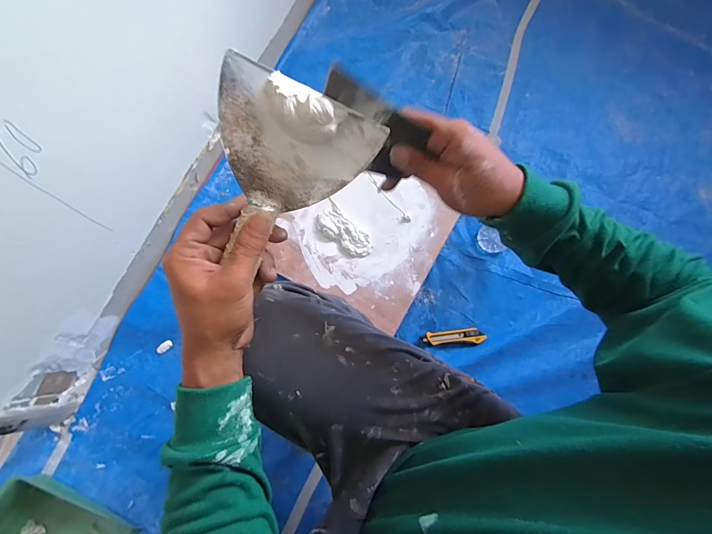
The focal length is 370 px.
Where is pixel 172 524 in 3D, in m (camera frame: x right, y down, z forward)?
(-0.147, 0.206, 0.295)

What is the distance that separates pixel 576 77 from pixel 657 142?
0.294m

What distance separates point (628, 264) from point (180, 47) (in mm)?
955

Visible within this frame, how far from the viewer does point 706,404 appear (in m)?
0.227

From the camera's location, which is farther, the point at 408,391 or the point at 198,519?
the point at 408,391

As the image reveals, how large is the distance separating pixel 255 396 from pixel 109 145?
0.641 meters

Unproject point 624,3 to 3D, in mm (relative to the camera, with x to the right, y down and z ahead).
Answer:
(850, -834, 1172)

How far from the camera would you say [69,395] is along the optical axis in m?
0.812

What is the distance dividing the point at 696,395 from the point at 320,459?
35.3 cm

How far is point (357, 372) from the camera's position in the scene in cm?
39.9

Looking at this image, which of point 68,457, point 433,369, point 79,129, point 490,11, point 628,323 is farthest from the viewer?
point 490,11

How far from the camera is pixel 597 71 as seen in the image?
111.5 centimetres

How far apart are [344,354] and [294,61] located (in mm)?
959

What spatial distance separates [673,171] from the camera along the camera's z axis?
3.302 ft

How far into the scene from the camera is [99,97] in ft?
2.294

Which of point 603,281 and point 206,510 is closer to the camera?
point 206,510

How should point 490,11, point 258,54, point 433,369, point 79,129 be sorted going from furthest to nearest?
point 490,11
point 258,54
point 79,129
point 433,369

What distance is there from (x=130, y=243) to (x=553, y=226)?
0.798 m

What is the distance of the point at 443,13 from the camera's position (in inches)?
44.69

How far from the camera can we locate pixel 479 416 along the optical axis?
1.564ft

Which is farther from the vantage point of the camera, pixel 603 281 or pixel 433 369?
pixel 433 369

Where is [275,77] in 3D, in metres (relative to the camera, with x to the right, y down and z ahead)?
(-0.066, -0.155, 0.302)

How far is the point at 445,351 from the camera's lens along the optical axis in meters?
0.869
